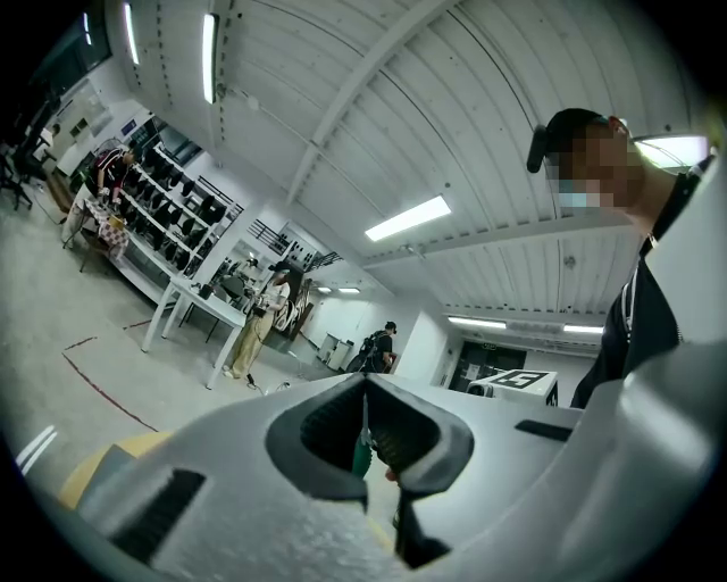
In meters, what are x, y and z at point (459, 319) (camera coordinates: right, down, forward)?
(2.004, 0.665, 3.280)

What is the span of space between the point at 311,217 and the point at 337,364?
351.8 centimetres

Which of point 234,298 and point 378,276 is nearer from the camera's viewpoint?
point 234,298

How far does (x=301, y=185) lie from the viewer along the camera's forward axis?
2.646m

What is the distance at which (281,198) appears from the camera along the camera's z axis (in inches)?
114.80

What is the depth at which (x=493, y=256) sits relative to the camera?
6.718 feet

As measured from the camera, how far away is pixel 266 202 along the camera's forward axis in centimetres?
277.0

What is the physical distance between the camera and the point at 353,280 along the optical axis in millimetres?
4957

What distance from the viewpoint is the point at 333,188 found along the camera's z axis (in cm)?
242.4

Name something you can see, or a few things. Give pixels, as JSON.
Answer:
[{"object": "green zip", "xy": [362, 452]}]

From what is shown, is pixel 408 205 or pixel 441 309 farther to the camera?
pixel 441 309

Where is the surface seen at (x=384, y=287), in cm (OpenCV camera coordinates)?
(52.3, -3.0, 423.4)

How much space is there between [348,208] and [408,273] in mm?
1850

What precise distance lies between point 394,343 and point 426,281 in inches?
59.72

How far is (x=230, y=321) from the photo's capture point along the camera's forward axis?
1.312 meters

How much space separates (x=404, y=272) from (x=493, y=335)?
3.030 meters

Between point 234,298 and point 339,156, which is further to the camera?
point 234,298

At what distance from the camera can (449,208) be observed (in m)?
1.383
